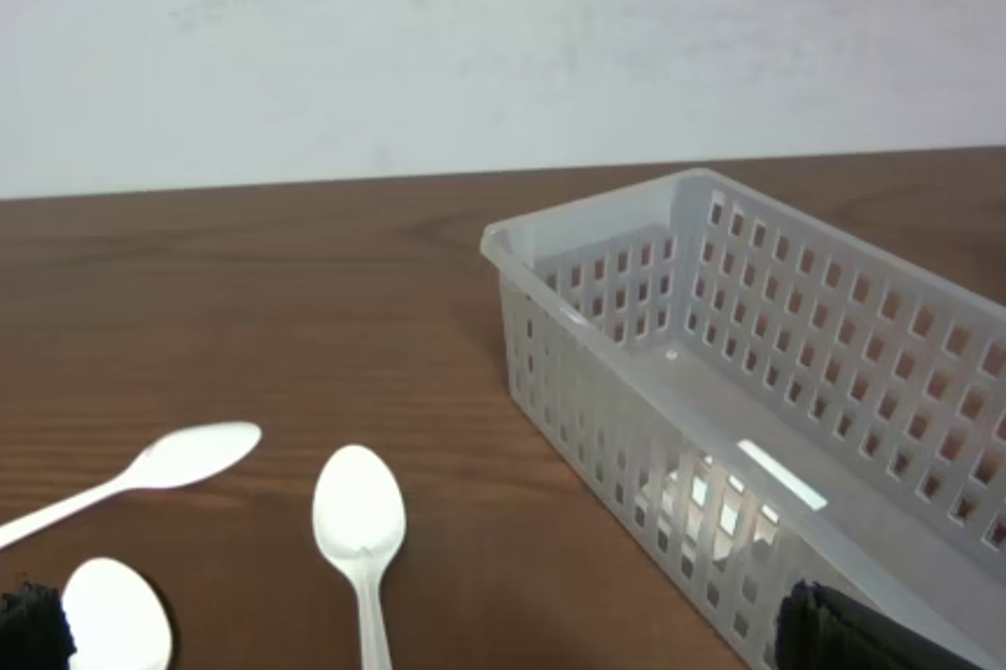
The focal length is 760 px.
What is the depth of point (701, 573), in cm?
26.5
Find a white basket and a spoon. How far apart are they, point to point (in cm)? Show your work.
White basket: at (759, 372), depth ≈ 36.2 cm
Spoon: at (192, 451), depth ≈ 35.9 cm
Difference across the image ≈ 27.3 cm
Depth difference = 36.2 - 35.9 = 0.3 cm
Straight-line distance = sqrt(difference across the image^2 + depth difference^2) = sqrt(27.3^2 + 0.3^2) = 27.3 cm
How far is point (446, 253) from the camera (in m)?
0.503
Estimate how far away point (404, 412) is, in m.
0.377
